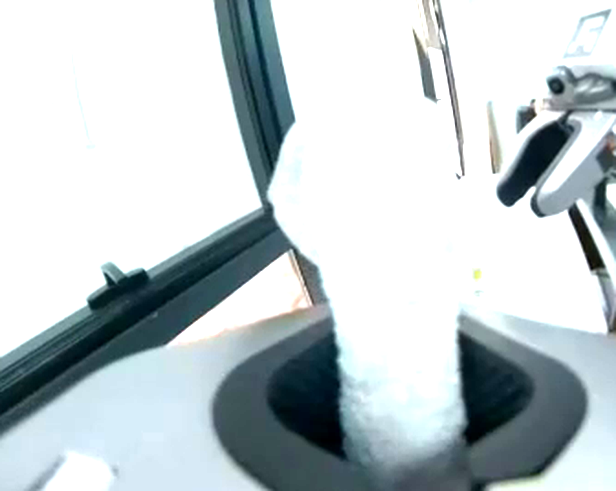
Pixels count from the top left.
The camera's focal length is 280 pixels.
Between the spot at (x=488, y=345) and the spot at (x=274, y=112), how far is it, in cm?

About 62.8 cm

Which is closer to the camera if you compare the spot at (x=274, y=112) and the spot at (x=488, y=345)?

The spot at (x=488, y=345)

